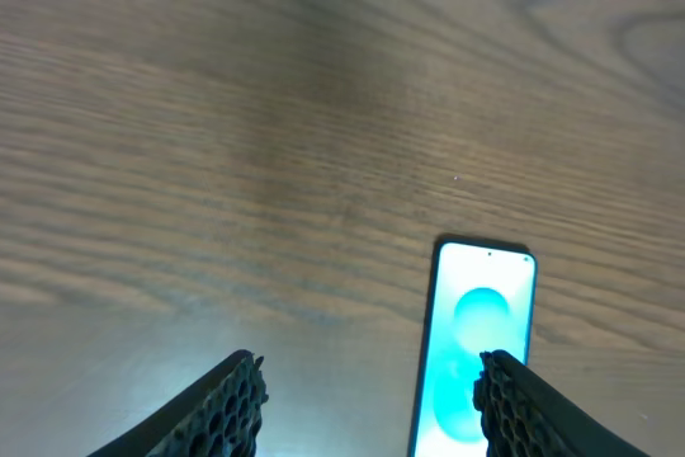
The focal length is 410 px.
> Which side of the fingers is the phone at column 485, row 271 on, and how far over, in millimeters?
right: 80 millimeters
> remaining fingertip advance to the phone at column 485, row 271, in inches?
about 6.5 inches
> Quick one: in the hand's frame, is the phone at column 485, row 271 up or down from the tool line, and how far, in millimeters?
down: 74 millimeters
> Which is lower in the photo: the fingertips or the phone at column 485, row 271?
the fingertips
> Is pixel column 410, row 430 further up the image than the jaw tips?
no
